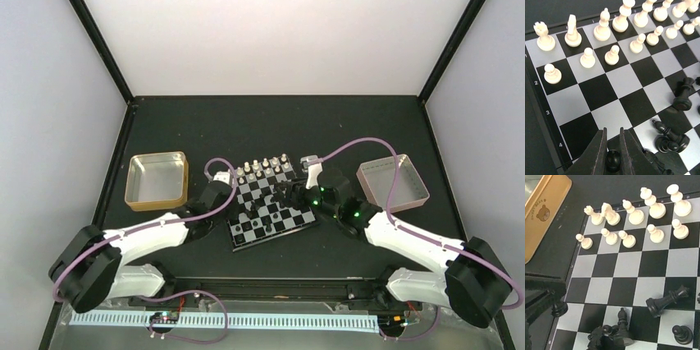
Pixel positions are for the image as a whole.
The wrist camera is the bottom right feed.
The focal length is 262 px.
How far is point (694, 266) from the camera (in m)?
0.25
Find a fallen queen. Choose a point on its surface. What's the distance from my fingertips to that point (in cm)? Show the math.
Where the fingertips would meet: at (614, 330), depth ≈ 9.6 cm
Fallen queen: at (666, 301), depth ≈ 23.8 cm
Forward = object depth − fingertip depth = 23.8 − 9.6 = 14.2 cm
Right of the fingertips ≈ 5.2 cm
Down from the fingertips ≈ 2.3 cm
Total distance = √(forward² + right² + down²) = √(14.2² + 5.2² + 2.3²) = 15.3 cm
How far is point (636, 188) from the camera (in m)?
0.38
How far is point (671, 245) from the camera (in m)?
0.28
